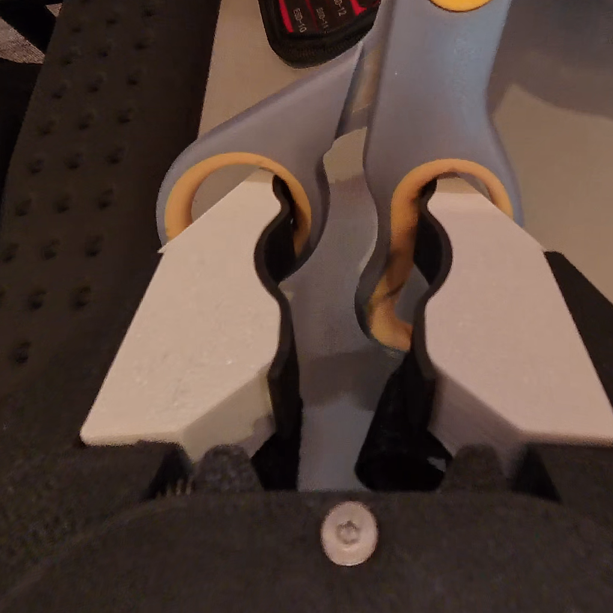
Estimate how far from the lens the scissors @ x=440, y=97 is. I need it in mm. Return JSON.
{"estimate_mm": 89}
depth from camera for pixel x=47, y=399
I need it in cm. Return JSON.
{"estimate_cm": 7.5}
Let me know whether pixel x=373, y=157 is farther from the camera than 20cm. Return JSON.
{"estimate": false}
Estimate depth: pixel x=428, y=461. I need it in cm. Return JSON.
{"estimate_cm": 16.3}
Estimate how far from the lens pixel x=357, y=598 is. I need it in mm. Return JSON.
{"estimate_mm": 52}
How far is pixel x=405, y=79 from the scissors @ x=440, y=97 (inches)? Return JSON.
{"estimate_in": 0.3}
